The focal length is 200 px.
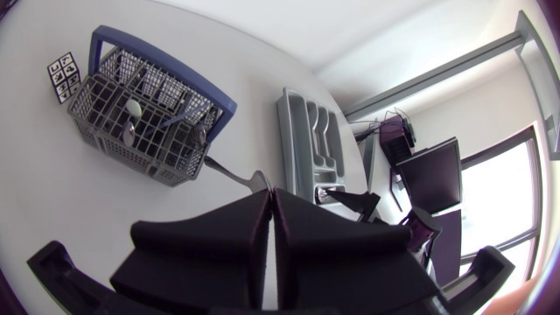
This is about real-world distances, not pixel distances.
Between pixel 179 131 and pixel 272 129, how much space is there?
33.6 cm

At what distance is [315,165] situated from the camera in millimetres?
570

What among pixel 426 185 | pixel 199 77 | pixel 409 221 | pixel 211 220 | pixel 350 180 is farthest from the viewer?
pixel 426 185

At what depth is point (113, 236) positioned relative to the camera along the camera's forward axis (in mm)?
226

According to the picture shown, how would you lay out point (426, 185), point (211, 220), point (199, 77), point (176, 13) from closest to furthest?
point (211, 220)
point (199, 77)
point (176, 13)
point (426, 185)

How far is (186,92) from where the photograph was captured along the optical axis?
11.28 inches

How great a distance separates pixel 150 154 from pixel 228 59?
16.19 inches

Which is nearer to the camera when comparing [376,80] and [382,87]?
[376,80]

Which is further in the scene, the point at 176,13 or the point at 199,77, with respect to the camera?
the point at 176,13

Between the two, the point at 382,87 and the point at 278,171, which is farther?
the point at 382,87

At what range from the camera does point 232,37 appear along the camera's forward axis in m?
0.588

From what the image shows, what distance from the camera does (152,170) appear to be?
0.287m

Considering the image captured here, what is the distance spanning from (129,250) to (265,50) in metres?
0.732

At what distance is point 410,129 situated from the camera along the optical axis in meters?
1.129

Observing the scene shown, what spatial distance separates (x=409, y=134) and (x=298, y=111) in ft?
3.234

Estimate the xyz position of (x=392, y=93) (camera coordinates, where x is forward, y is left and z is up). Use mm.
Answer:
(780, -562, 230)

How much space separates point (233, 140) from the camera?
0.465 m

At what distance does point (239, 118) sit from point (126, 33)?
1.197 feet

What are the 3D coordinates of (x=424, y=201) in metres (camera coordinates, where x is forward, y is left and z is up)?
(1.102, -1.137, -0.438)

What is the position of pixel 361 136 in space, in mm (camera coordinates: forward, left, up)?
(1452, -711, 45)

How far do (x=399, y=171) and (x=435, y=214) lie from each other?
2.205ft

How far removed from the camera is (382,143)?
1202 millimetres

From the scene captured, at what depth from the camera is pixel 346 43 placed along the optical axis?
761 millimetres
